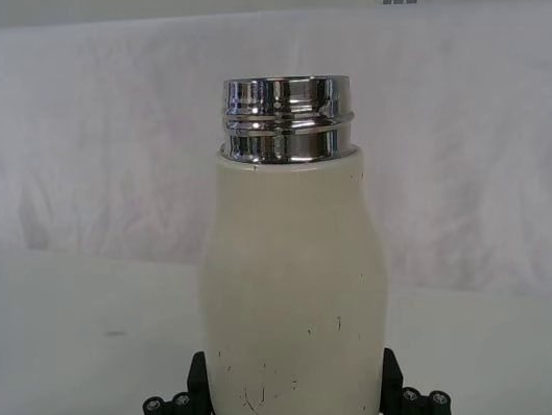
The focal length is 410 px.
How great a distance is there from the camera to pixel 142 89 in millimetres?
550

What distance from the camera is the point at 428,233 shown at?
503mm

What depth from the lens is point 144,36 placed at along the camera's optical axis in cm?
53.4

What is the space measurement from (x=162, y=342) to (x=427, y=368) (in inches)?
9.15

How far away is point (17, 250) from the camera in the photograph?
602 mm

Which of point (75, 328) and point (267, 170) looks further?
point (75, 328)

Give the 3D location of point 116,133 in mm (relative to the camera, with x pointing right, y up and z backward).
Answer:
(-222, 102, -576)

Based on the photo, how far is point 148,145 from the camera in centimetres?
56.8

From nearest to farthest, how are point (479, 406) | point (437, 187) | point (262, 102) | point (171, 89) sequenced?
point (262, 102), point (479, 406), point (437, 187), point (171, 89)

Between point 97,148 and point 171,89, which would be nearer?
point 171,89

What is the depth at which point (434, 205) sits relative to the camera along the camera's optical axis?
0.493m

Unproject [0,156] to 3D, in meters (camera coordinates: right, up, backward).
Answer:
(-0.425, 0.079, -0.636)

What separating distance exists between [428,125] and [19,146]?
581 millimetres

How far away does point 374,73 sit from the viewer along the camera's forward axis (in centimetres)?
47.4

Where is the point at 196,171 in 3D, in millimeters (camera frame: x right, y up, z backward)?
(-107, 47, -559)

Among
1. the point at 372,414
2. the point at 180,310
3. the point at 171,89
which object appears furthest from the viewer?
the point at 171,89

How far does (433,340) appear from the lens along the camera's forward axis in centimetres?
36.6

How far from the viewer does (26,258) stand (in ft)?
1.870

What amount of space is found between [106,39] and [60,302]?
0.340m

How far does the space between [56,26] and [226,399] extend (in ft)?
1.964

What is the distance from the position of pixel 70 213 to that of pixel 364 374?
605 millimetres

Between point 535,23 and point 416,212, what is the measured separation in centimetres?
22.9

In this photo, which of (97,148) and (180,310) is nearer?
(180,310)
